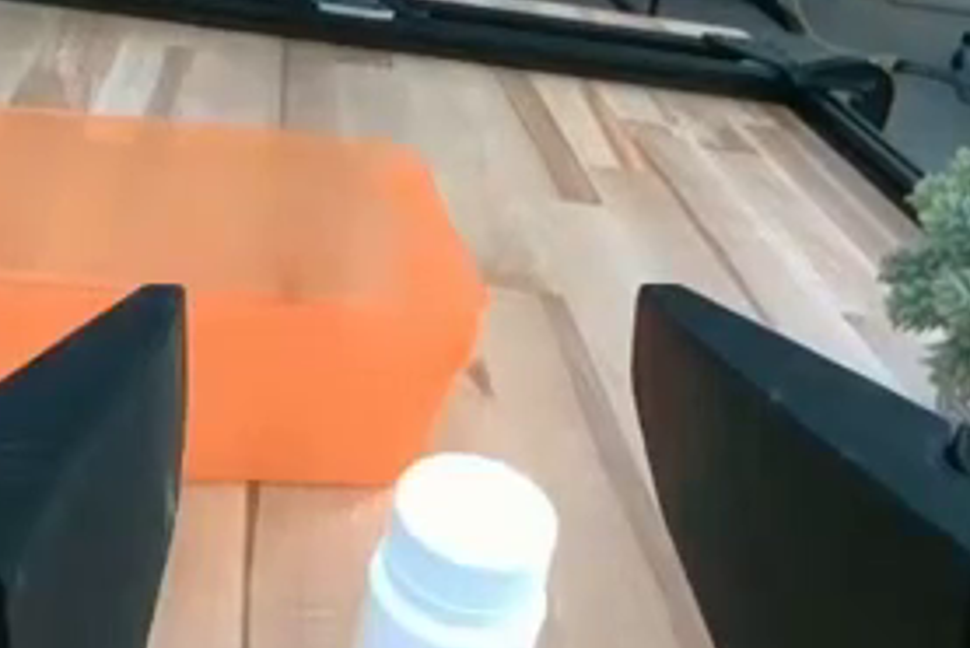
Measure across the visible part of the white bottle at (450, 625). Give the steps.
Real size ≈ 3.6 cm
Endpoints: (365, 607), (533, 643)
Size in the image = √((533 − 365)² + (643 − 607)²) = 172 px
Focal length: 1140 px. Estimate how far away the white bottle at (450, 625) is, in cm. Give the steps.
Depth = focal length × real size ÷ size in the image = 1140 × 3.6 ÷ 172 = 23.9 cm
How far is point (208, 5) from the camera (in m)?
0.74
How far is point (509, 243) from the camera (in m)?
0.52
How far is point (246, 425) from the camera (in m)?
0.33
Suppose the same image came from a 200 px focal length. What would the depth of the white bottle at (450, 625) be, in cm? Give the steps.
Depth = focal length × real size ÷ size in the image = 200 × 3.6 ÷ 172 = 4.2 cm
